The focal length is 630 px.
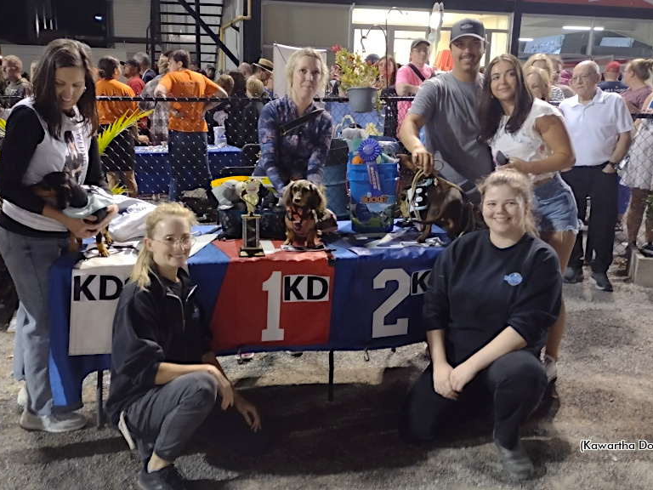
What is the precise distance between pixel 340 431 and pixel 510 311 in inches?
34.1

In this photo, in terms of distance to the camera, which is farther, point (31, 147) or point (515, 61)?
point (515, 61)

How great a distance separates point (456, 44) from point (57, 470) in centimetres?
238

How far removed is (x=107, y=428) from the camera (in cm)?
259

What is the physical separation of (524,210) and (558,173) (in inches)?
26.6

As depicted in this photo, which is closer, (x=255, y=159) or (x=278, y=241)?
(x=278, y=241)

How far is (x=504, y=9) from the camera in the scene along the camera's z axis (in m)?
12.7

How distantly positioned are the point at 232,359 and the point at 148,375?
1333 millimetres

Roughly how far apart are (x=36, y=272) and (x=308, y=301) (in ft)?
3.40

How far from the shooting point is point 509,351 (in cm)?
237

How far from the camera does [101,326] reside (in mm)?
2302

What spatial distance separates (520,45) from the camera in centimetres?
1309

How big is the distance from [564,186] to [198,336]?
179 centimetres

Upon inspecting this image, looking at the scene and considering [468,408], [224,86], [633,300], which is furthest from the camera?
[224,86]

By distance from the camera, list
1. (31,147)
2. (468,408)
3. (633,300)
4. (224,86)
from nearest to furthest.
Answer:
1. (31,147)
2. (468,408)
3. (633,300)
4. (224,86)

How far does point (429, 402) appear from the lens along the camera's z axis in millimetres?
2509

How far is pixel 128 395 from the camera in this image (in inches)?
84.4

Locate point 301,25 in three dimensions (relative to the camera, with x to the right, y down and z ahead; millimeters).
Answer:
(-467, -4048, 11649)

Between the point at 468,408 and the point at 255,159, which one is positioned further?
the point at 255,159

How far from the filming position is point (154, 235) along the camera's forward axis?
2150 millimetres

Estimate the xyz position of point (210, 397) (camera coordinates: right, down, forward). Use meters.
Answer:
(-0.39, 0.51, 2.08)

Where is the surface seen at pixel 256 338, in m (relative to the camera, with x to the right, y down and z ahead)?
(-0.28, 0.37, 2.51)

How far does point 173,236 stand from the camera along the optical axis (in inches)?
83.9
